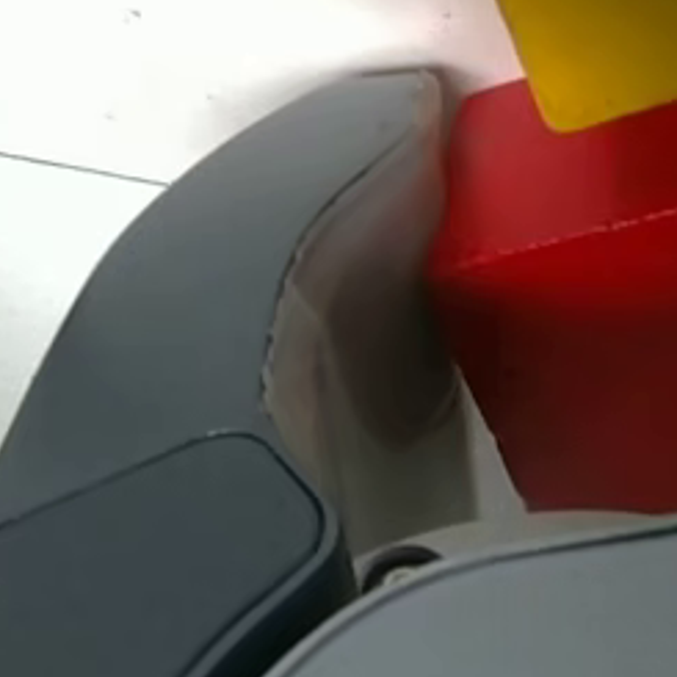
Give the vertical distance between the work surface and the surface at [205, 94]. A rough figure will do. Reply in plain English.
Relative to the work surface, the height of the surface at [205, 94] is 0 inches.
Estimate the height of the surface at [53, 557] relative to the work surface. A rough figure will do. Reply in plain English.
The surface at [53, 557] is 3 inches above the work surface.
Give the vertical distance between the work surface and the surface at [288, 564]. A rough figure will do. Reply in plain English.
Relative to the work surface, the height of the surface at [288, 564] is 3 inches.
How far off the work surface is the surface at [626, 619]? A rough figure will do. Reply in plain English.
The surface at [626, 619] is 4 inches above the work surface.
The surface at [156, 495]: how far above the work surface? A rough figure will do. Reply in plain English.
The surface at [156, 495] is 3 inches above the work surface.
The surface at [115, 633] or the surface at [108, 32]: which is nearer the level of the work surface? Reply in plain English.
The one that's lower is the surface at [108, 32].
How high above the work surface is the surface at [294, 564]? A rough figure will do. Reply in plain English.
The surface at [294, 564] is 3 inches above the work surface.
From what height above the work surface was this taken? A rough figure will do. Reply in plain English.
The camera is 5 inches above the work surface.
